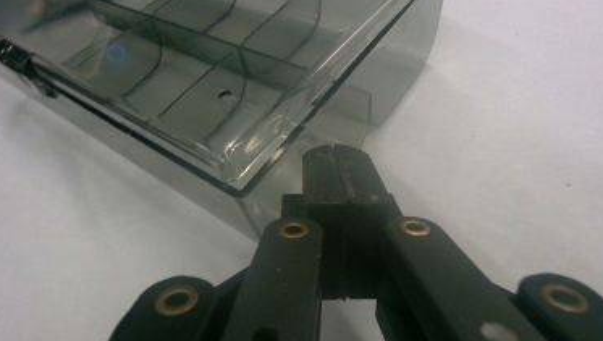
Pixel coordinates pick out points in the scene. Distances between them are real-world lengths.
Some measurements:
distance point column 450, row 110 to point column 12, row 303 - 0.176 m
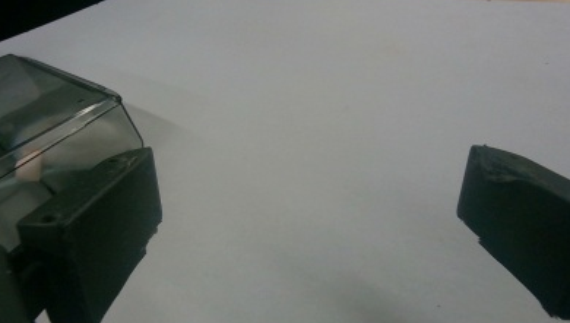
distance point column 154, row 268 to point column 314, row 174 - 0.099 m
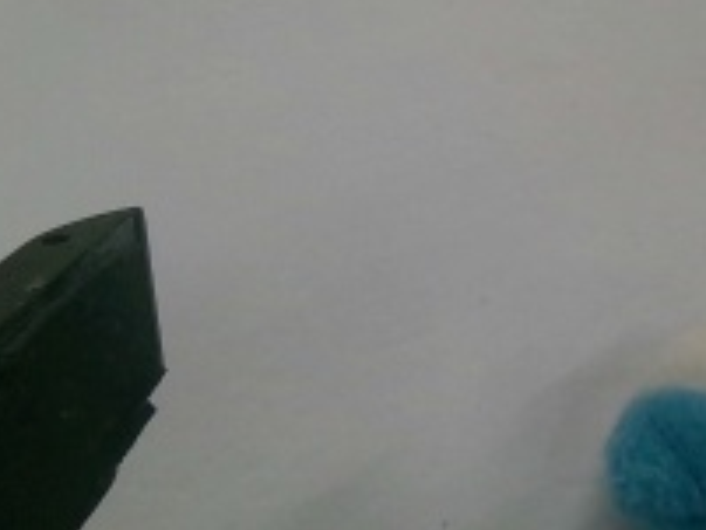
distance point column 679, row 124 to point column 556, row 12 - 0.073 m
